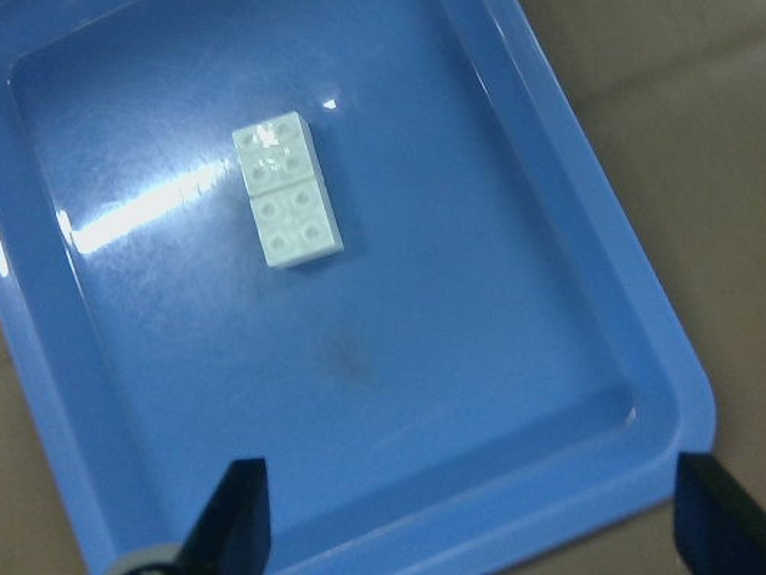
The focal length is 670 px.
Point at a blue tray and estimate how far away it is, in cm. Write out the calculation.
Position in the image: (465, 389)
Edge pixels: (17, 361), (580, 129)
Apparent size = sqrt((580 - 17)**2 + (361 - 129)**2) = 609 px
True size ~ 26.3 cm
Distance = focal length * true size / apparent size = 670 * 26.3 / 609 = 28.9 cm
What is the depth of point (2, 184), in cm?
31.2
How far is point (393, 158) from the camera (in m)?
0.316
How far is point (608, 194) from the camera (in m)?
0.272
